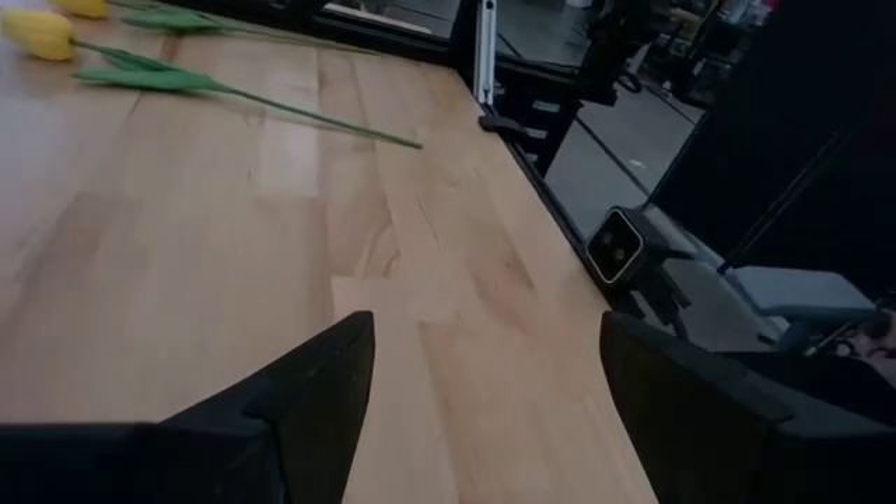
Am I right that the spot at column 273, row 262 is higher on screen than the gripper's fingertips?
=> yes
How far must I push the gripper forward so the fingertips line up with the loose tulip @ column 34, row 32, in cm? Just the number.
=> 27.5
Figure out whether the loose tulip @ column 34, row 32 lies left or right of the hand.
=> left
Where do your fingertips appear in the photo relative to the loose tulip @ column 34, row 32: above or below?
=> below
